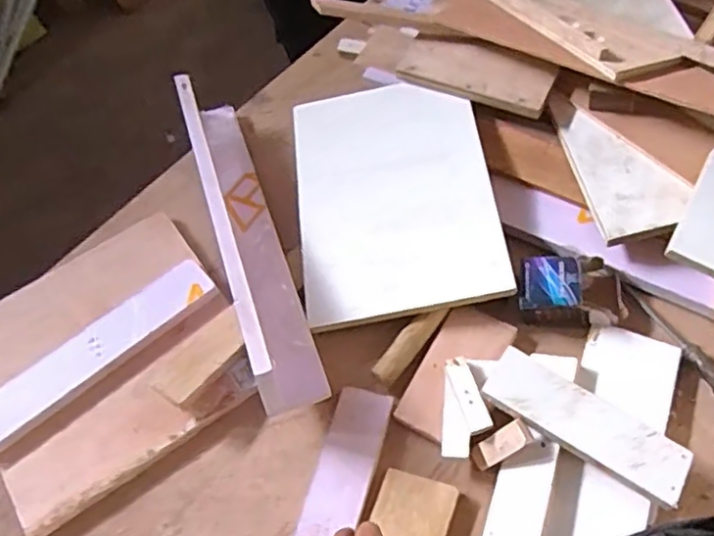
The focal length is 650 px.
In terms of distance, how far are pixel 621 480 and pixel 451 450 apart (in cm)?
17.5

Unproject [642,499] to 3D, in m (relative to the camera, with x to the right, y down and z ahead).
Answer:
(0.295, 0.238, 0.649)

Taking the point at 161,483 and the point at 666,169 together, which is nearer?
the point at 161,483

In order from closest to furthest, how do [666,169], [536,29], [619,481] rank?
[619,481]
[666,169]
[536,29]

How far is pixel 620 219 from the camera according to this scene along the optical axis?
771 mm

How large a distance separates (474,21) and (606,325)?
1.613ft

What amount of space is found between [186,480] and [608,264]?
55.7 centimetres

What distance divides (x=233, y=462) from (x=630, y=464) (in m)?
0.424

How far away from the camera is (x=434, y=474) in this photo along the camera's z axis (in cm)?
69.8

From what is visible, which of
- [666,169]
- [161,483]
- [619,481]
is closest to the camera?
[619,481]

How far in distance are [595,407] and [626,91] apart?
413 millimetres

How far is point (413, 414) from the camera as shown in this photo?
2.366 feet

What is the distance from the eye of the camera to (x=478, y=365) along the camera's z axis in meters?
0.709

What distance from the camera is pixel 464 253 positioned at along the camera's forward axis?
2.563 ft

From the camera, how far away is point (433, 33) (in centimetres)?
95.5

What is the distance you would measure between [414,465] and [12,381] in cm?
46.9

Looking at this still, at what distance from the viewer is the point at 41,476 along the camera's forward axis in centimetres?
72.9

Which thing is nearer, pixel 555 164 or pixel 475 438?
pixel 475 438

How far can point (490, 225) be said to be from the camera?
802 millimetres

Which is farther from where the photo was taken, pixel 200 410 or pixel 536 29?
pixel 536 29

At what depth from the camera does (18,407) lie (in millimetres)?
757

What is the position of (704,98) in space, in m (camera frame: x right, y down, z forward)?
(0.426, -0.208, 0.765)

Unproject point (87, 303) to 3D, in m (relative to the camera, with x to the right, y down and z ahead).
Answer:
(-0.350, 0.046, 0.881)
